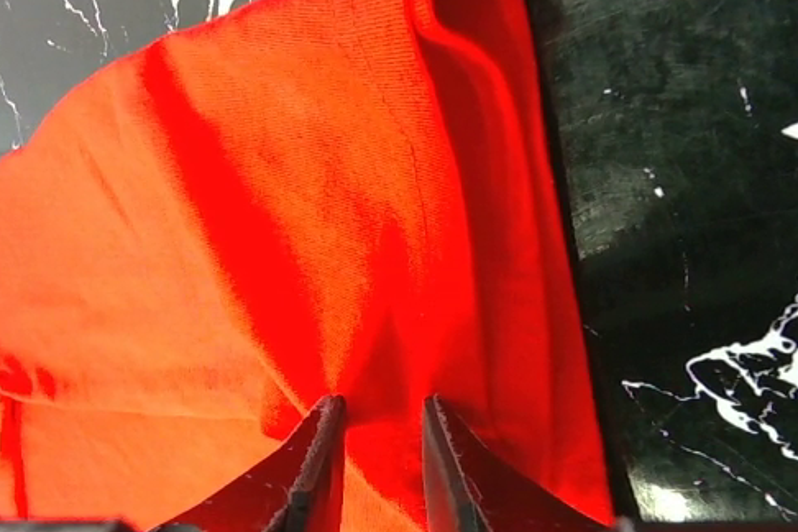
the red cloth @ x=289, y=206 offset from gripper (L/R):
Left 23 mm.
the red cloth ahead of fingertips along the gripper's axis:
45 mm.
